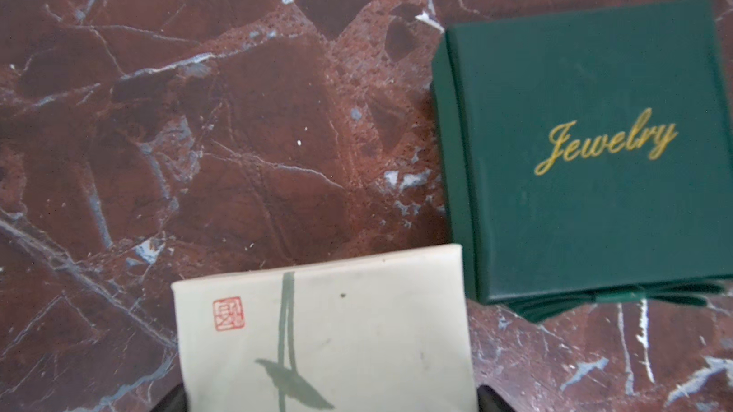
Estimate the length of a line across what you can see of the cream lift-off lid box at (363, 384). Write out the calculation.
Physical span ~ 8.2 cm
Opposite edges: (188, 404), (472, 373)
Span in the image = sqrt((472 - 188)**2 + (404 - 373)**2) = 286 px
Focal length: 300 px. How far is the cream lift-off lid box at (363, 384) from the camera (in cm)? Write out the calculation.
Depth = focal length * physical span / span in the image = 300 * 8.2 / 286 = 8.6 cm
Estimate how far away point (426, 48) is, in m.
0.13
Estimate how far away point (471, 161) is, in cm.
9.7
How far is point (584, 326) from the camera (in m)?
0.12
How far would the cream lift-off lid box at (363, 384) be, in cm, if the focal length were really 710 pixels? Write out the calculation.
Depth = focal length * physical span / span in the image = 710 * 8.2 / 286 = 20.4 cm
